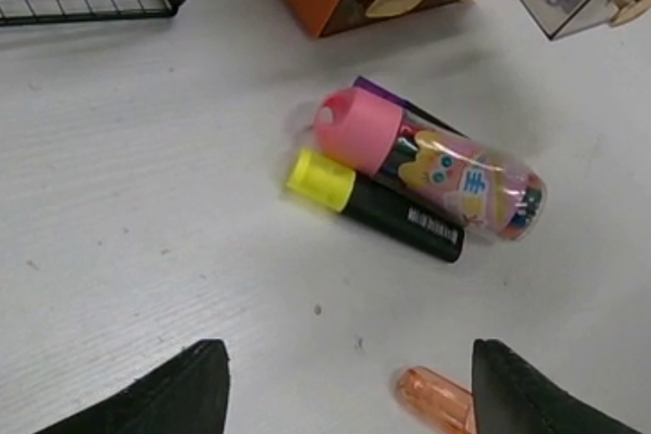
forward reach from the gripper tips to the pink pen tube located at [377, 137] - 21 centimeters
the pink pen tube located at [377, 137] left-right offset from the gripper axis - 1 centimeter right
